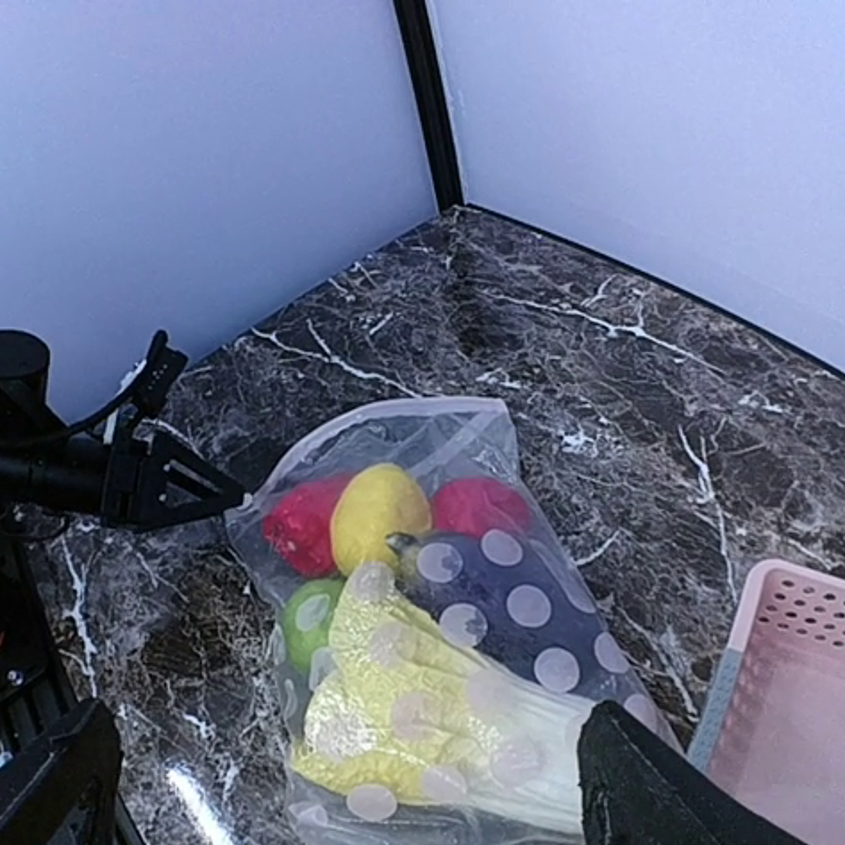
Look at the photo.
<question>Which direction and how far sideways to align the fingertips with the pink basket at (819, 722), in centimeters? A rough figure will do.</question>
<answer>30 centimeters to the right</answer>
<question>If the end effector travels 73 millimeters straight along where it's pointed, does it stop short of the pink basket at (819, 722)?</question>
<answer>yep</answer>
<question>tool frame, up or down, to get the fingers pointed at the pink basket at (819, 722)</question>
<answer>down</answer>
